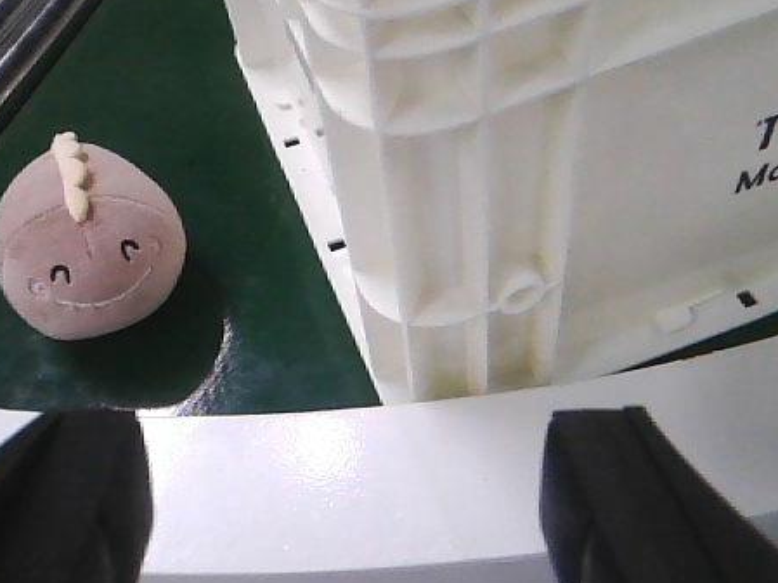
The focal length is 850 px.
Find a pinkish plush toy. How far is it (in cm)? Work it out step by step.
Position in the image: (85, 248)
Edge pixels: (15, 177), (151, 313)
Apparent size = √((151 − 15)² + (313 − 177)²) = 192 px
Physical size ≈ 8.5 cm
Distance = focal length × physical size / apparent size = 850 × 8.5 / 192 = 37.6 cm
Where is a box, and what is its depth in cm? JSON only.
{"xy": [539, 98], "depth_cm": 22.8}
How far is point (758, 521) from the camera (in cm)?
28.3
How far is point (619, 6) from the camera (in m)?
0.213
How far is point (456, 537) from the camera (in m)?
0.290
